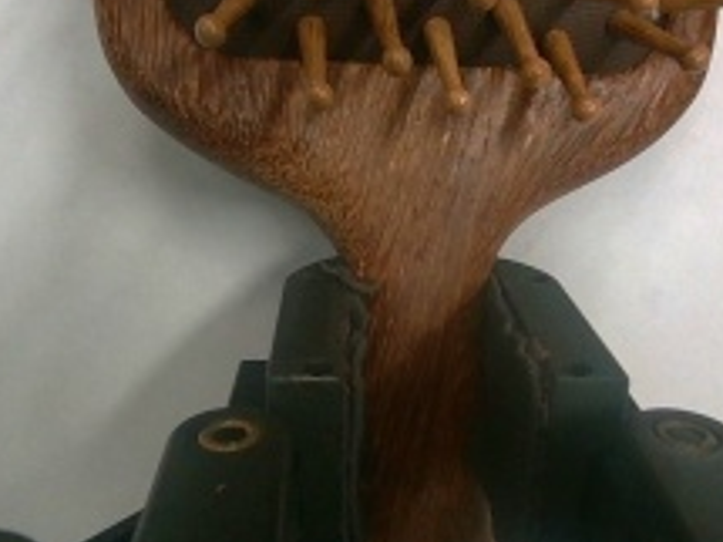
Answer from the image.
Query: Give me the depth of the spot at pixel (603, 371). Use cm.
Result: 7
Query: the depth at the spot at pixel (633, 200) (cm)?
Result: 12
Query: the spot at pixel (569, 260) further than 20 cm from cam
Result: no
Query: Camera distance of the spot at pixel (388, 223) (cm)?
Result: 8
